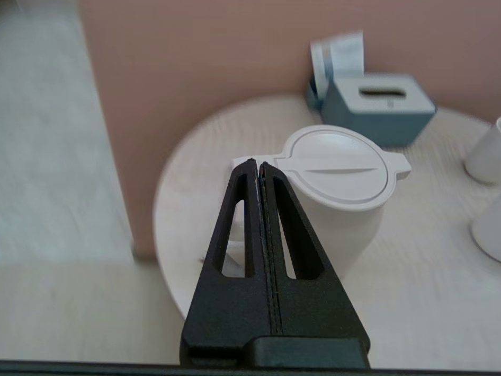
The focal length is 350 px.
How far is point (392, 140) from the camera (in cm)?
64.2
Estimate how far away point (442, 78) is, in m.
0.739
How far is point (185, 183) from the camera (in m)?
0.560
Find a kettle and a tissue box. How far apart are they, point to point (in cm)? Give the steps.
Kettle: at (343, 173), depth: about 34.8 cm
Tissue box: at (378, 104), depth: about 59.5 cm
Gap in the image plane: about 19.4 cm
Depth gap = 59.5 - 34.8 = 24.7 cm
Straight-line distance = sqrt(gap in the image plane^2 + depth gap^2) = sqrt(19.4^2 + 24.7^2) = 31.4 cm
